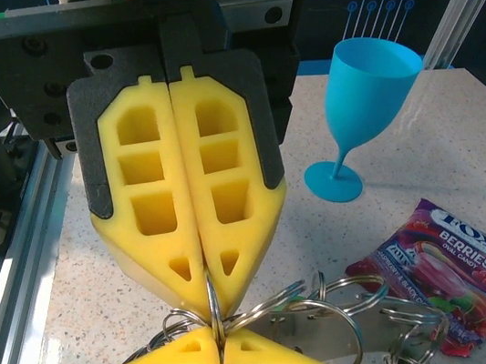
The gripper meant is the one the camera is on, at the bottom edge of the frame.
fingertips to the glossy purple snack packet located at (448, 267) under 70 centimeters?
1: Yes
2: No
1

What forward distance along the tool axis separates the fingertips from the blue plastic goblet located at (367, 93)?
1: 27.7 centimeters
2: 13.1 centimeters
1

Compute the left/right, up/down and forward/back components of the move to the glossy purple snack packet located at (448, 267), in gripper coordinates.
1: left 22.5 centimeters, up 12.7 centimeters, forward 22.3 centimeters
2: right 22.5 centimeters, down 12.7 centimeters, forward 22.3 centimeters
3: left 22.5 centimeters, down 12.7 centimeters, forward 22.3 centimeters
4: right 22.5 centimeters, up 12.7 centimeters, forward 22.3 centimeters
2

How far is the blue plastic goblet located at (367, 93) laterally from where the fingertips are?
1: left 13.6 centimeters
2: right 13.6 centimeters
2

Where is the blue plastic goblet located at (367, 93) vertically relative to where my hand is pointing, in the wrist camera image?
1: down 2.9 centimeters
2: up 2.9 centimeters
2

